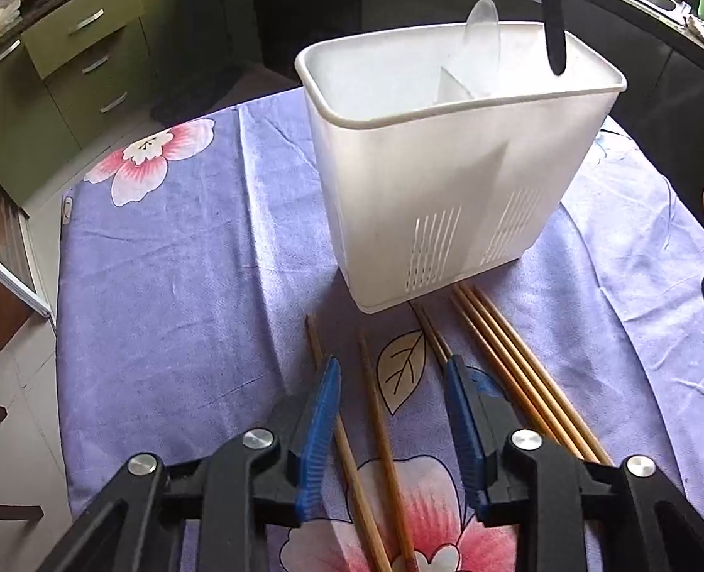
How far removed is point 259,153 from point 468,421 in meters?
0.31

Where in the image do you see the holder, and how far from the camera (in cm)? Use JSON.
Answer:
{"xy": [457, 163], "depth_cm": 14.0}

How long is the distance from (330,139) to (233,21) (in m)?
1.79

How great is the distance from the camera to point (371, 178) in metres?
0.13

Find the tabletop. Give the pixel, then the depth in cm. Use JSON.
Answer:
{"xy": [156, 301], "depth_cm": 26.4}

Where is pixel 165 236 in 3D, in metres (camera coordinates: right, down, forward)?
(-0.155, -0.039, 0.292)

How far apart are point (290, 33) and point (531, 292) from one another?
1.41 m

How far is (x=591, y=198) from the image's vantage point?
29.0 centimetres

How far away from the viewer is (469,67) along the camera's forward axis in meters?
0.16

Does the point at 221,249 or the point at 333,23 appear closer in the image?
the point at 221,249

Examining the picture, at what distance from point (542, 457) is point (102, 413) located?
275mm

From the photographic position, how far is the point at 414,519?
189 millimetres

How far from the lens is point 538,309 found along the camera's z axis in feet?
0.81

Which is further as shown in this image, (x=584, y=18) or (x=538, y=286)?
(x=584, y=18)

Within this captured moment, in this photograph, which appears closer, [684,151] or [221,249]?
[221,249]

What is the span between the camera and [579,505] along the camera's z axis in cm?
5.4

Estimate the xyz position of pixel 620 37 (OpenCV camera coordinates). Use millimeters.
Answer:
(489, -466, 478)

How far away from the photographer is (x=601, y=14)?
47.3 centimetres

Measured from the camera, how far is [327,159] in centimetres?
14.0
